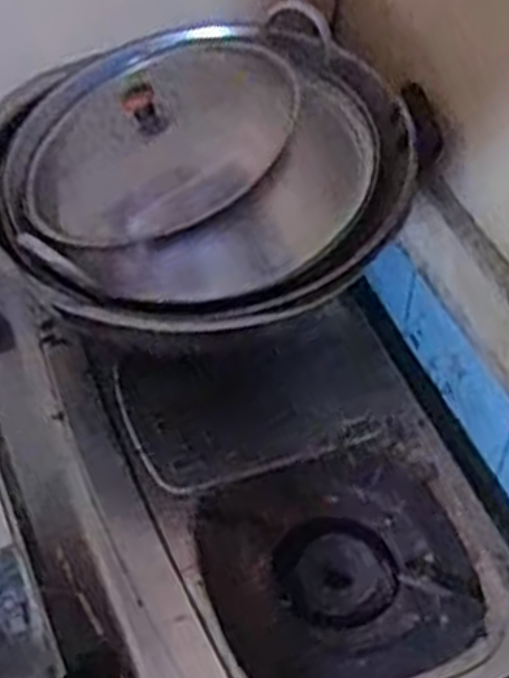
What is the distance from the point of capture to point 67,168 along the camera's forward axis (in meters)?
1.036

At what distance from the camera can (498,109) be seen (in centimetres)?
100.8

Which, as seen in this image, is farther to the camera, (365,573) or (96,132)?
(96,132)

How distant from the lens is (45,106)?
3.434 feet

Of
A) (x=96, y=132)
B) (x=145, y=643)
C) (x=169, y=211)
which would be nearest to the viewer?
(x=145, y=643)

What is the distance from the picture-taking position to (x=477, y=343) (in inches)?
41.48

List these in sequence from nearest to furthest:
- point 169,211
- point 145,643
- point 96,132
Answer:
point 145,643, point 169,211, point 96,132

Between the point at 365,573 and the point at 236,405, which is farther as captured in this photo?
the point at 236,405

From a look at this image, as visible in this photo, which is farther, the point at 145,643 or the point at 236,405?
the point at 236,405

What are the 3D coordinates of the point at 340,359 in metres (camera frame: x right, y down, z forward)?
(0.082, 0.020, 0.991)

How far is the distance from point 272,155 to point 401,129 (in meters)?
0.160

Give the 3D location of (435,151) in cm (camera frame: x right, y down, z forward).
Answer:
(17.6, -18.0, 103.7)

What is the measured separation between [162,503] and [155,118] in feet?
1.119

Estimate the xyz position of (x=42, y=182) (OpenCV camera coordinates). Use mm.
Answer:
(-203, -148, 1033)

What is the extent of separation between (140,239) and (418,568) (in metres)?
0.368

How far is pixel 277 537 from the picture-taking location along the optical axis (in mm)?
883

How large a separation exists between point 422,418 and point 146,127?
36.3 cm

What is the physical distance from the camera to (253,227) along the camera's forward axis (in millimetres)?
961

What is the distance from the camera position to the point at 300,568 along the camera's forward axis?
0.865 m

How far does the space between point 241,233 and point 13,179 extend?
10.15 inches

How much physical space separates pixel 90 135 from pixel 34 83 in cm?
7.7

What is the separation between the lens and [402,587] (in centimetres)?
85.2

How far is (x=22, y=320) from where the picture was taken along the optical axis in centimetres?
104.0
